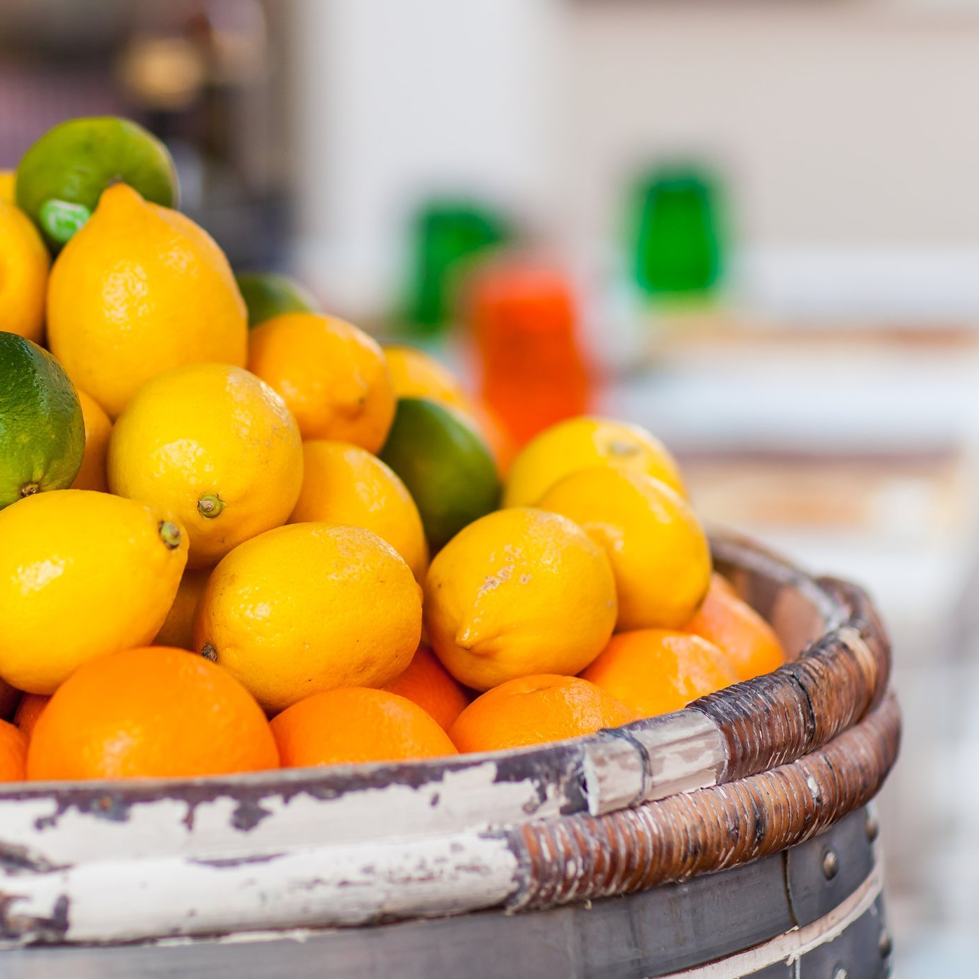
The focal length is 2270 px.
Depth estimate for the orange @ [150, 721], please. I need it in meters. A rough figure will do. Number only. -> 0.65
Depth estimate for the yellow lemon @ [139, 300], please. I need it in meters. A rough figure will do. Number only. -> 0.78
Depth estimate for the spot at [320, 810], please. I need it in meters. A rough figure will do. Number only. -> 0.61
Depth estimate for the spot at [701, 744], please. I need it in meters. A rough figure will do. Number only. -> 0.66
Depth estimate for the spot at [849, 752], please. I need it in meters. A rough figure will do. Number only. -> 0.70
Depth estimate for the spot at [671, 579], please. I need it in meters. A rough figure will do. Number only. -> 0.80
